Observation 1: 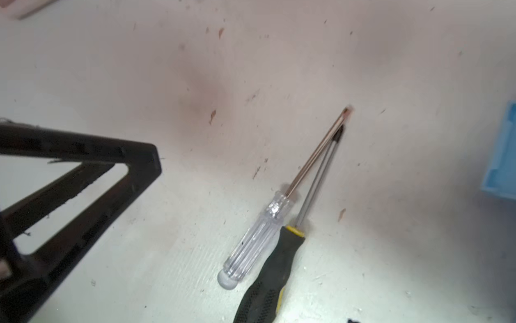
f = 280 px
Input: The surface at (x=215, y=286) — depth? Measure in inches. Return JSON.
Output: {"result_in": 8.2}
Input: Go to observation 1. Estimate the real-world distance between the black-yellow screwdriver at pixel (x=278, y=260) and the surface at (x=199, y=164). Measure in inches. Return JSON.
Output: {"result_in": 3.8}
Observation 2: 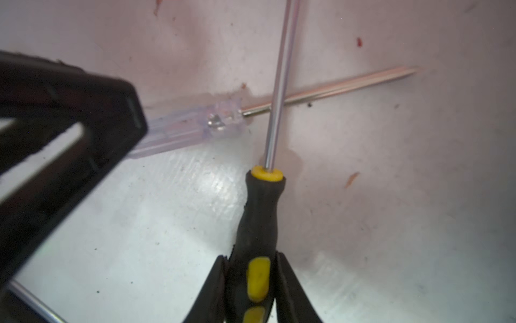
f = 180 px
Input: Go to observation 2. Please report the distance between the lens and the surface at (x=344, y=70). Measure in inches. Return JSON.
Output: {"result_in": 3.1}
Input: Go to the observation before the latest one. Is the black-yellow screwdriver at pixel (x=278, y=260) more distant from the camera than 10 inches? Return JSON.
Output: {"result": false}
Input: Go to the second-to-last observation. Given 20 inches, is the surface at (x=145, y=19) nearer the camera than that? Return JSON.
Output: {"result": true}
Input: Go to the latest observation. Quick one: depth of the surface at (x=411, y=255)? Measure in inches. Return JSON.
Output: {"result_in": 3.4}
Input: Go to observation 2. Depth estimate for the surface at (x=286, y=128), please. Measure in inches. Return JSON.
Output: {"result_in": 3.4}
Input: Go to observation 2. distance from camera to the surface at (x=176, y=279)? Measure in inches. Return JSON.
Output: {"result_in": 4.7}
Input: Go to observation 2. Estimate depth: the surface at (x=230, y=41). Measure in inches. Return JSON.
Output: {"result_in": 3.3}
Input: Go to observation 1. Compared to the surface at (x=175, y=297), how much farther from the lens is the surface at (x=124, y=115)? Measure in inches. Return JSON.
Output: {"result_in": 1.6}
